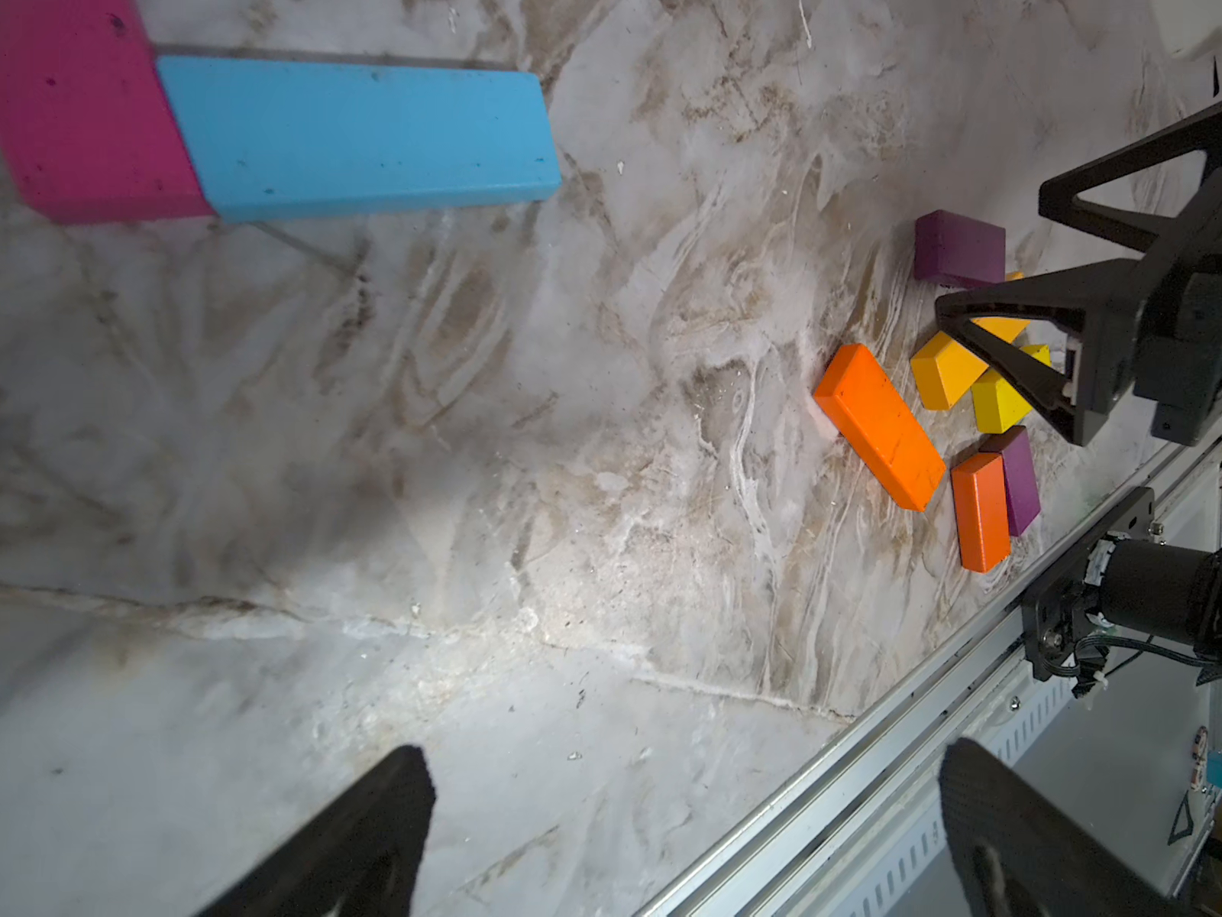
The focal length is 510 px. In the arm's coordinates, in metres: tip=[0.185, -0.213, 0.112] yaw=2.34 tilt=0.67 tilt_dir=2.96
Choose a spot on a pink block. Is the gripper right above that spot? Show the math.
Pink block: pixel (81, 112)
Spot straight below the gripper: (531, 606)
Gap right in the image: about -0.092 m
Gap up in the image: about 0.121 m
Image right, in the arm's axes = (cos(yaw), sin(yaw)) = (cos(2.34), sin(2.34)) = (-0.696, 0.718)
Image up, in the arm's axes = (-sin(yaw), cos(yaw)) = (-0.718, -0.696)
Move = gap right * image right + gap up * image up = -0.092 * (-0.696, 0.718) + 0.121 * (-0.718, -0.696) = (-0.023, -0.150) m
Goal = tip + move = (0.185, -0.213) + (-0.023, -0.150) = (0.162, -0.363) m
Distance to move = sqrt((-0.023)^2 + (-0.150)^2) = 0.152 m
Lined up (within 0.02 m)? 0.152 >= 0.02, so no
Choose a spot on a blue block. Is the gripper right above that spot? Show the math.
Blue block: pixel (360, 135)
Spot straight below the gripper: (531, 606)
Gap right in the image: about -0.042 m
Gap up in the image: about 0.128 m
Image right, in the arm's axes = (cos(yaw), sin(yaw)) = (cos(2.34), sin(2.34)) = (-0.696, 0.718)
Image up, in the arm's axes = (-sin(yaw), cos(yaw)) = (-0.718, -0.696)
Move = gap right * image right + gap up * image up = -0.042 * (-0.696, 0.718) + 0.128 * (-0.718, -0.696) = (-0.063, -0.119) m
Goal = tip + move = (0.185, -0.213) + (-0.063, -0.119) = (0.122, -0.332) m
Distance to move = sqrt((-0.063)^2 + (-0.119)^2) = 0.135 m
Lined up (within 0.02 m)? 0.135 >= 0.02, so no
